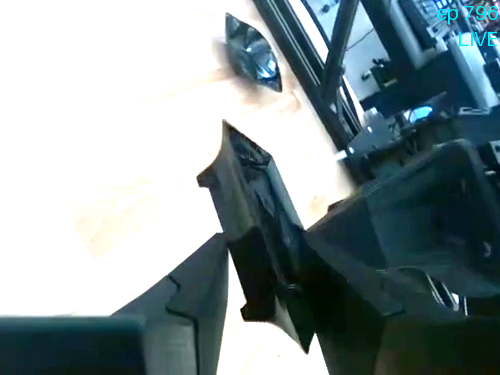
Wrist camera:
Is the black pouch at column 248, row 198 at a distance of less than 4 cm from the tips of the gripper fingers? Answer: Yes.
